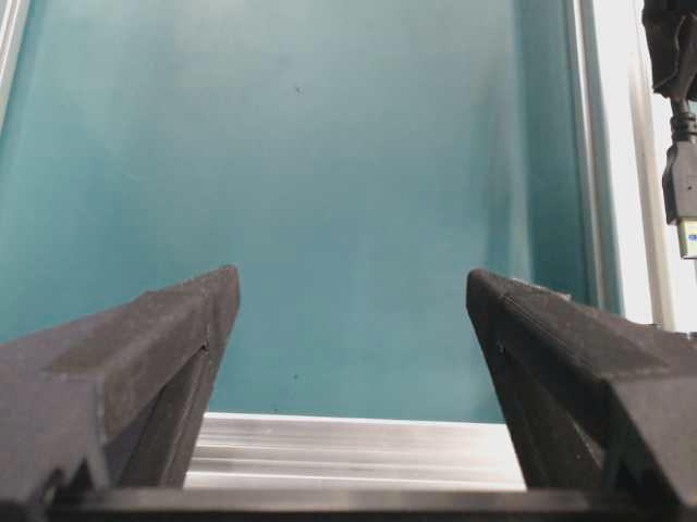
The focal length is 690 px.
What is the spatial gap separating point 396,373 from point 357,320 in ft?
0.081

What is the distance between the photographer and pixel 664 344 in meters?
0.104

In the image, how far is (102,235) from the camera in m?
0.266

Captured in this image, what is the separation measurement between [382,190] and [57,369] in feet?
0.636

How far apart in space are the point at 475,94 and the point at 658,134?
0.075 m

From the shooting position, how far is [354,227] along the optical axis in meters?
0.274

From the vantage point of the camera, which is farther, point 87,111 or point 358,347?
point 87,111

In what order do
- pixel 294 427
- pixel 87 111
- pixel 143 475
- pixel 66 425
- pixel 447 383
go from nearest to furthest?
pixel 66 425 < pixel 143 475 < pixel 294 427 < pixel 447 383 < pixel 87 111

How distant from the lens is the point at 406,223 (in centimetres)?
27.6

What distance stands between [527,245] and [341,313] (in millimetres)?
80

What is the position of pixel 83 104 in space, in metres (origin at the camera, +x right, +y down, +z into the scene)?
(-0.104, -0.062, 0.283)

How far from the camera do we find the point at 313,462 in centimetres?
21.9

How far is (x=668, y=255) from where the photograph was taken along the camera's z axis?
25.8cm

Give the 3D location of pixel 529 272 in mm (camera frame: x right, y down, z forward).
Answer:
(76, 6, 272)

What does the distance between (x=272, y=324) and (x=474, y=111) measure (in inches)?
4.92

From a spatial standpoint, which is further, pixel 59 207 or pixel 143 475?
pixel 59 207

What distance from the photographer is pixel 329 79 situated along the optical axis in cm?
29.4

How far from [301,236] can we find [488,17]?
0.441 feet

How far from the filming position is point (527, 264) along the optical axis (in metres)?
0.273

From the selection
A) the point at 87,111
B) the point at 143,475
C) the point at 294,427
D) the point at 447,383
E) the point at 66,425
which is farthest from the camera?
the point at 87,111

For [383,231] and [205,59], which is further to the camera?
[205,59]

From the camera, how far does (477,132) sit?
11.46 inches

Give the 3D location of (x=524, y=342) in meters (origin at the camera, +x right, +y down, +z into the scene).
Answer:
(0.033, 0.015, 0.123)
